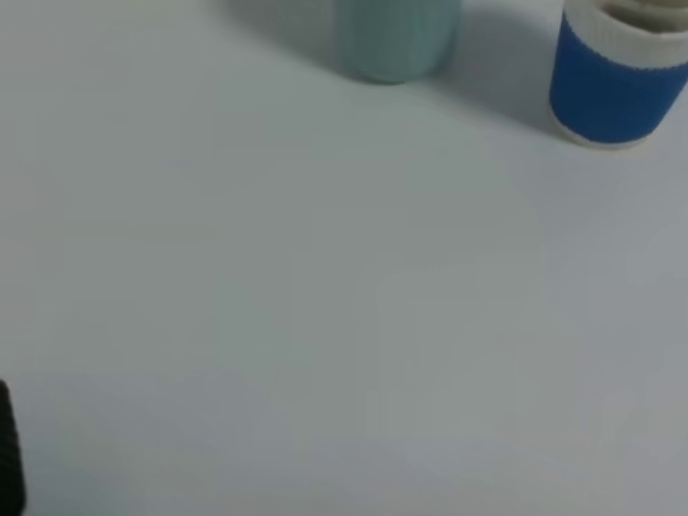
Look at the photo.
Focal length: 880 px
<question>So how far away from us is point (662, 205) in this picture?
(a) 41.6 cm
(b) 16.5 cm
(c) 26.2 cm
(d) 66.1 cm</question>
<answer>(a)</answer>
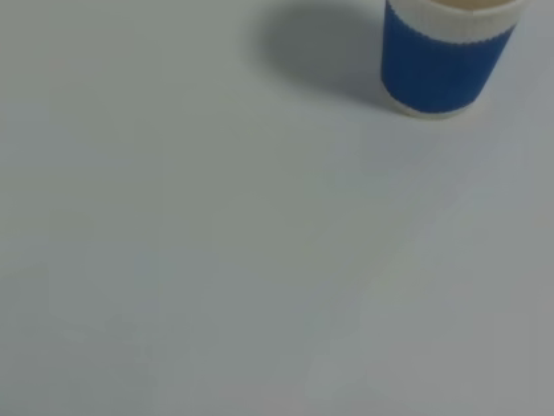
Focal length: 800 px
<question>So how far away from us is point (410, 145) in this picture?
(a) 67.0 cm
(b) 42.8 cm</question>
<answer>(b)</answer>
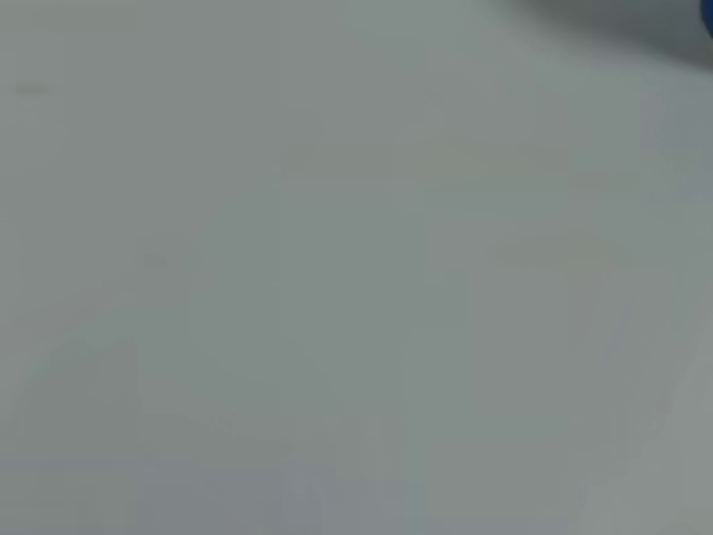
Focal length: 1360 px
<question>So how far away from us is point (19, 43) in this picture?
(a) 76.8 cm
(b) 45.4 cm</question>
<answer>(b)</answer>
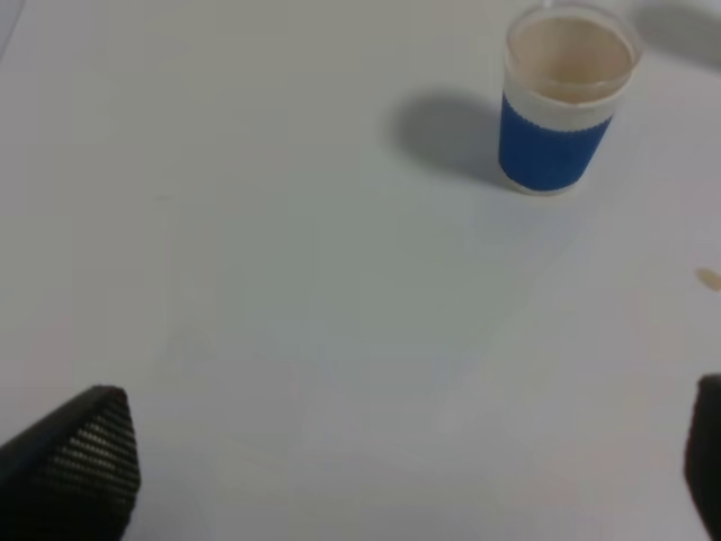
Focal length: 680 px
<question>So how far away from us is point (562, 55) in this picture?
(a) 39.1 cm
(b) 75.5 cm</question>
<answer>(a)</answer>
